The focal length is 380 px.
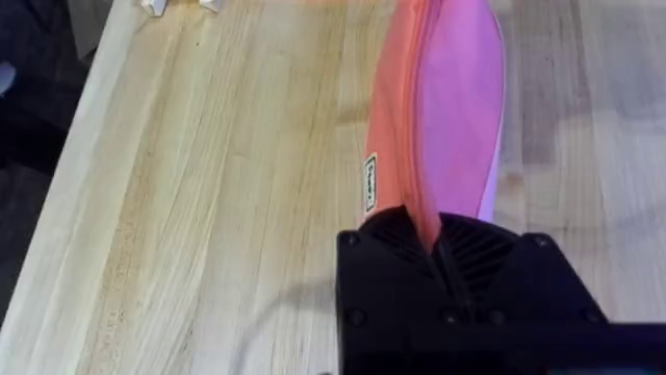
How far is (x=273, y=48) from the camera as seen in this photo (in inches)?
13.67

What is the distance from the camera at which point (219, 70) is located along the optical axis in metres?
0.353

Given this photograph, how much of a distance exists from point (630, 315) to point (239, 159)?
0.285m

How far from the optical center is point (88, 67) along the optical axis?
162.1 cm

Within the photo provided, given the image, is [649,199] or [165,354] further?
[165,354]

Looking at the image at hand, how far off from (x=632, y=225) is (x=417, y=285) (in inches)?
7.50

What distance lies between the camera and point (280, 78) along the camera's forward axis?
0.334 metres

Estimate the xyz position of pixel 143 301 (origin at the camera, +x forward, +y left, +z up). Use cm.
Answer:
(29.5, 14.6, -8.6)

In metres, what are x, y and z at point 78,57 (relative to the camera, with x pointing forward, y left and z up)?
(1.580, 1.049, 0.557)

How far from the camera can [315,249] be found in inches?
10.88

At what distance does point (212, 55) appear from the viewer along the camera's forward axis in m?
0.362

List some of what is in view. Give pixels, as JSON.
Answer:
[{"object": "fabric", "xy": [447, 104]}]

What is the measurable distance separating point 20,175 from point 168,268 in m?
1.764

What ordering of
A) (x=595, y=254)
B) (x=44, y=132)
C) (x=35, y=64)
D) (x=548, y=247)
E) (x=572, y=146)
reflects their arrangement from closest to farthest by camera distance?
1. (x=548, y=247)
2. (x=595, y=254)
3. (x=572, y=146)
4. (x=44, y=132)
5. (x=35, y=64)

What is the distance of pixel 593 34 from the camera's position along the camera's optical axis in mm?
280

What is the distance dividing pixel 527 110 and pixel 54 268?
40.1 cm

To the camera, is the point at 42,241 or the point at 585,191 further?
the point at 42,241

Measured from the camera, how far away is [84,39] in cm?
158.6
